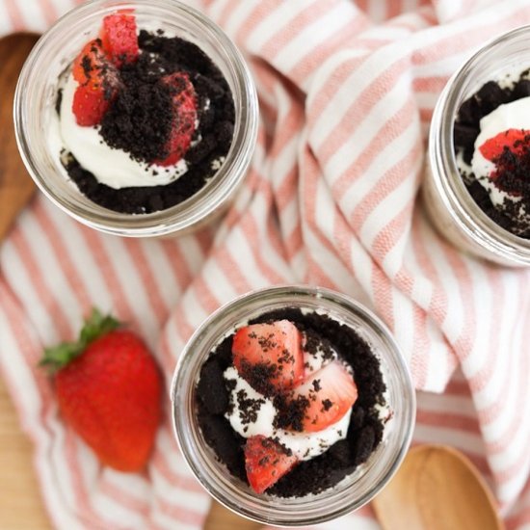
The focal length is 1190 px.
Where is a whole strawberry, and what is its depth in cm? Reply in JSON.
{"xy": [108, 390], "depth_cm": 41.0}
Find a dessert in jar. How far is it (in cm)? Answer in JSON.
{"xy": [141, 118], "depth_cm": 35.9}
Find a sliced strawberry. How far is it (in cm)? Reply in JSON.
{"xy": [179, 118], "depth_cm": 36.0}
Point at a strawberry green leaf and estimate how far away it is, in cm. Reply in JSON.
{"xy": [81, 343], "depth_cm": 41.5}
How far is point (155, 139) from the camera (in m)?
0.360
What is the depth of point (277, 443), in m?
0.349
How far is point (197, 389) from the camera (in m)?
0.363
